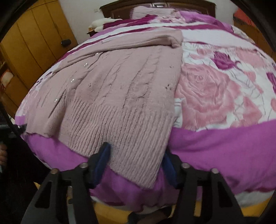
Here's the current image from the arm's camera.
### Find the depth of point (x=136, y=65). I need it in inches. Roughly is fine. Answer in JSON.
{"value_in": 6}

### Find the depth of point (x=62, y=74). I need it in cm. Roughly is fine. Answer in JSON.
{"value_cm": 25}

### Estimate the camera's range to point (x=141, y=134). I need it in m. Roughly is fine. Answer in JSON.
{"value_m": 0.10}

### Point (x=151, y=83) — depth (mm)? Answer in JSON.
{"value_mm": 128}

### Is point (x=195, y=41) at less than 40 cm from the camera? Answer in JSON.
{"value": true}

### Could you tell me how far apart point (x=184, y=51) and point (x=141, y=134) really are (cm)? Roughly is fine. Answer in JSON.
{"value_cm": 20}

